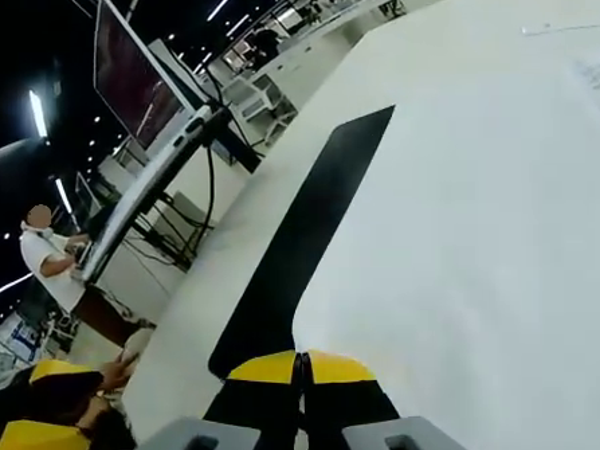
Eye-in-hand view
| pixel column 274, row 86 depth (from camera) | 112.3 in. |
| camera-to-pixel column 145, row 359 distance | 11.5 in. |
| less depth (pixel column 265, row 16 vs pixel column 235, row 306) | Pixel column 235, row 306. |
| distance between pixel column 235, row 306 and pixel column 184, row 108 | 9.8 in. |
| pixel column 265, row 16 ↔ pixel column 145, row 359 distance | 235.4 in. |
